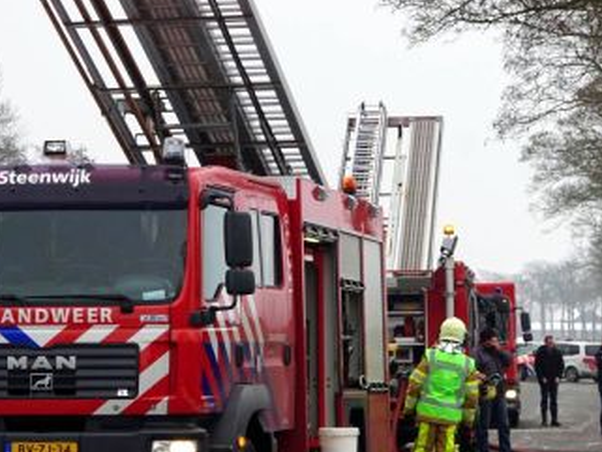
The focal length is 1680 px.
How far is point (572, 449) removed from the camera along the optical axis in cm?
2419

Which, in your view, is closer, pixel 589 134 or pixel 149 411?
pixel 149 411

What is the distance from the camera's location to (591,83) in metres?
31.5

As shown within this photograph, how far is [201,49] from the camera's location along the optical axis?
1308cm

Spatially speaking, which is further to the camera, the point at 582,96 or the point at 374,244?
the point at 582,96

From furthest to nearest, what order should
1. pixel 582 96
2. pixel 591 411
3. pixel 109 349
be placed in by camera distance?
pixel 591 411, pixel 582 96, pixel 109 349

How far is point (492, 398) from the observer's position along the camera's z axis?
65.4ft

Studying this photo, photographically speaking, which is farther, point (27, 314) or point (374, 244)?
point (374, 244)

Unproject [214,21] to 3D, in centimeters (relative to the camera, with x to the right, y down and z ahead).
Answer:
(-66, -155, 1274)

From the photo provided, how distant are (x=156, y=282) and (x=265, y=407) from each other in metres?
1.49

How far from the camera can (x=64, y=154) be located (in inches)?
454

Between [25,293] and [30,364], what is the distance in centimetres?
46

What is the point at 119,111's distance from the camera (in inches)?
531

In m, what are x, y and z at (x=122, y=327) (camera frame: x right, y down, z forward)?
(-1.12, 0.64, 10.49)

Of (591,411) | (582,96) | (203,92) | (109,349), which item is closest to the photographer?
(109,349)

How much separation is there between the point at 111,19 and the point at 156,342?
3.31 metres

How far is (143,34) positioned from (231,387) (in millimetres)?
3365

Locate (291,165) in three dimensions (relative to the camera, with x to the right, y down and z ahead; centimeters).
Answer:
(-8, -52, 1444)

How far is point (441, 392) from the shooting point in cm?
1438

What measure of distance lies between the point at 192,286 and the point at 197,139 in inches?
137

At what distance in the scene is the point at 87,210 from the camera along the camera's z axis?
10754mm

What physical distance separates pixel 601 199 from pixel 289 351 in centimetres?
4262

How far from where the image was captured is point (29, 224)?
35.3 ft
